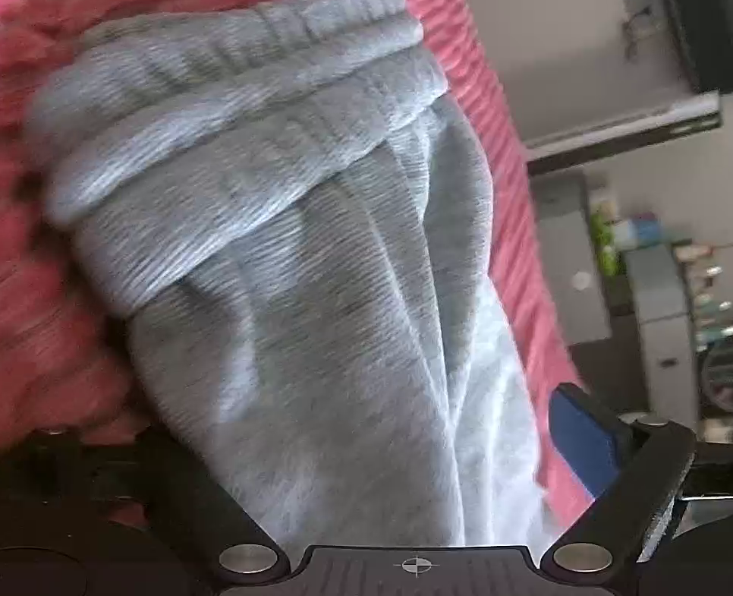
the point at (632, 487) depth estimate (m) = 0.08
spatial distance the point at (632, 487) to the point at (658, 211) (m) = 2.45
distant one of the point at (658, 211), the point at (68, 458) = point at (658, 211)
the point at (612, 98) distance from viewpoint (m) = 2.13
